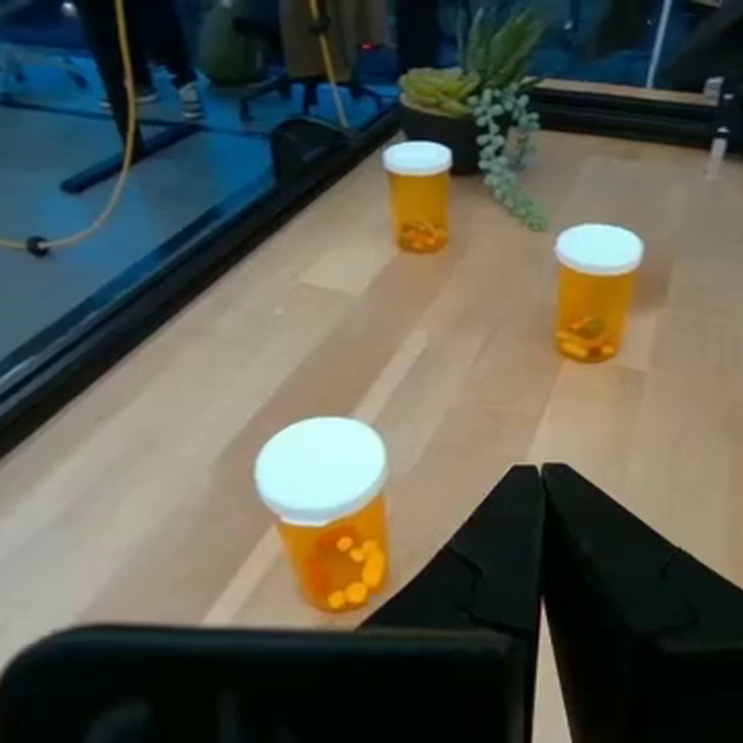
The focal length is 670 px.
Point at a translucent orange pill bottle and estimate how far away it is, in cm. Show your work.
Pixel: (601, 248)
Edge pixels: (599, 225), (599, 360)
Size in pixels = 360 - 225 = 135 px
Real size ≈ 7.5 cm
Depth = focal length · real size / size in pixels = 670 · 7.5 / 135 = 37.2 cm
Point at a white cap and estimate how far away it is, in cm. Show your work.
Pixel: (320, 463)
Edge pixels: (254, 471), (384, 471)
Size in pixels = 384 - 254 = 130 px
Real size ≈ 4.7 cm
Depth = focal length · real size / size in pixels = 670 · 4.7 / 130 = 24.2 cm
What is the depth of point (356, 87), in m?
3.055
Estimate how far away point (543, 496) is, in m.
0.091
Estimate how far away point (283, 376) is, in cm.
37.8
